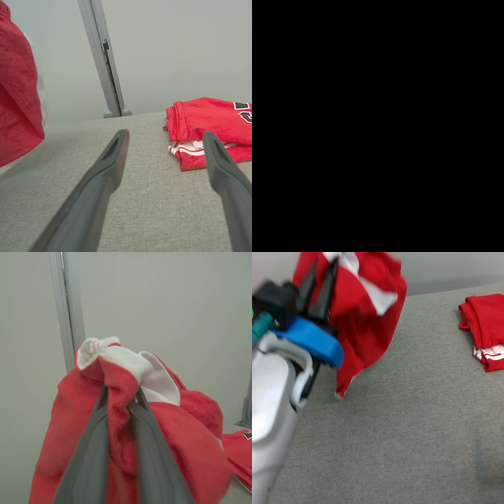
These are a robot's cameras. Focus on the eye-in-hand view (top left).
- Roughly how far is the point at (54,4) from the point at (73,64) in the actual scene? Tell me briefly.
- That's roughly 0.178 m.
- Between the point at (213,48) and the point at (91,154), which is at greater depth? Tell me briefly.
- My answer is the point at (213,48).
- Tell me how much more distant the point at (71,21) is than the point at (61,162). Tell me briefly.
- Just about 0.277 m.
- What depth would a depth sensor at the camera report for the point at (63,131)? Tell me briefly.
- Looks like 0.446 m.
